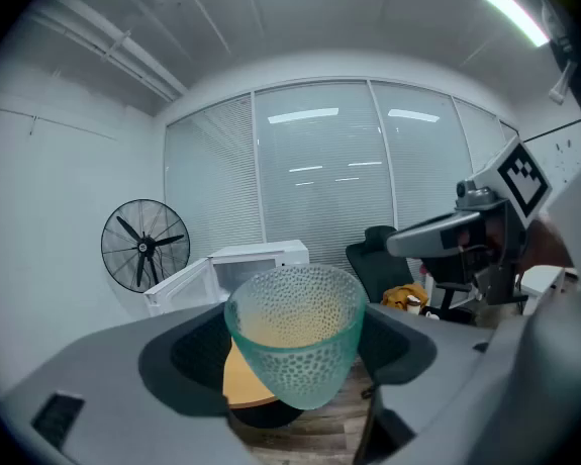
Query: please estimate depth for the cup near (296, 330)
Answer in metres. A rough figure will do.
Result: approx. 0.11 metres
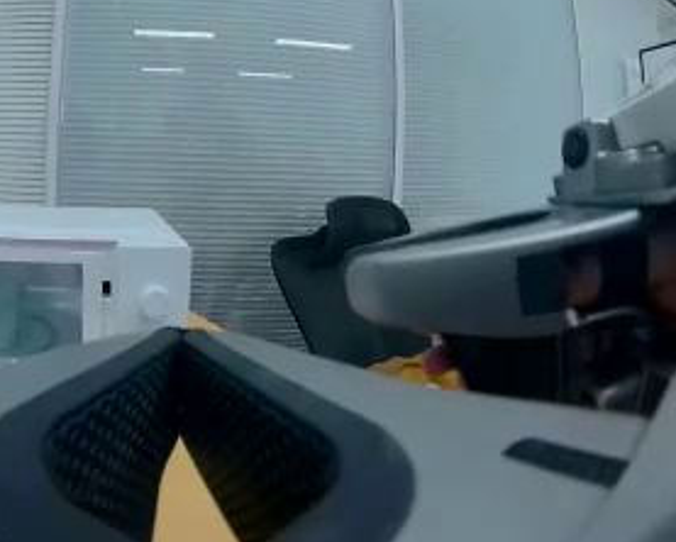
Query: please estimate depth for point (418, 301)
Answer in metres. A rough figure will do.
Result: approx. 0.14 metres
